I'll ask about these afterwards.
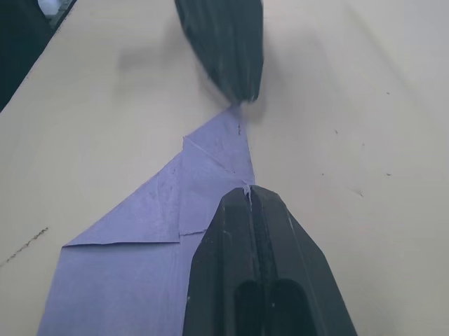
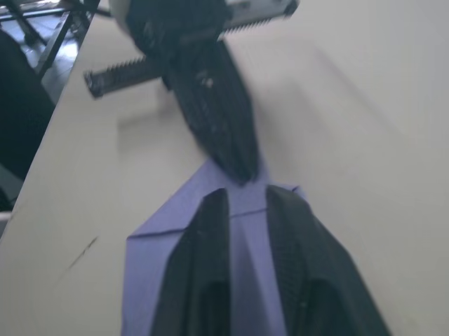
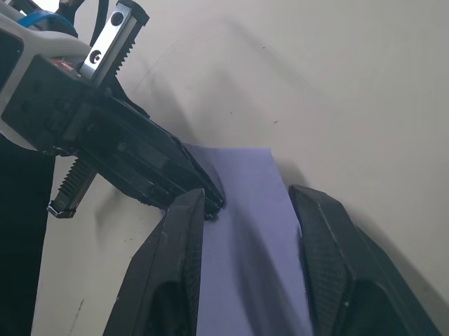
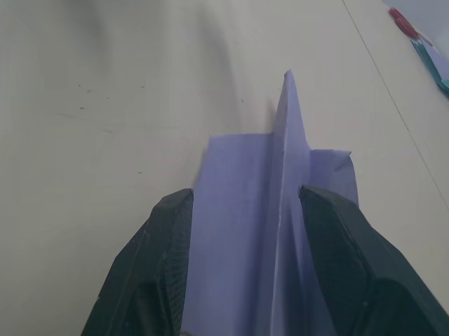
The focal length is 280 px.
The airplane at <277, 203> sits 4.4 in from the camera.
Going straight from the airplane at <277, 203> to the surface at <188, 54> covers 4.0 in.
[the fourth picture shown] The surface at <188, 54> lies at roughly 6.2 in from the camera.
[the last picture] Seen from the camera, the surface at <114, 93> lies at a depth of 4.8 in.
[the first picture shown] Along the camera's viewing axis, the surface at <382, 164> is 4.4 in out.
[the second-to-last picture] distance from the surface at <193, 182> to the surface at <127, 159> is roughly 1.4 in
